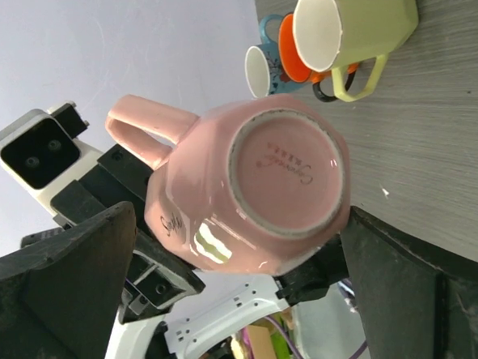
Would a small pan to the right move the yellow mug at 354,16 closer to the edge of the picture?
no

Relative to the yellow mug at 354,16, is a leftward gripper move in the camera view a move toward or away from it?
away from

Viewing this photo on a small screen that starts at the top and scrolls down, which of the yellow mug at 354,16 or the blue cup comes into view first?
the yellow mug

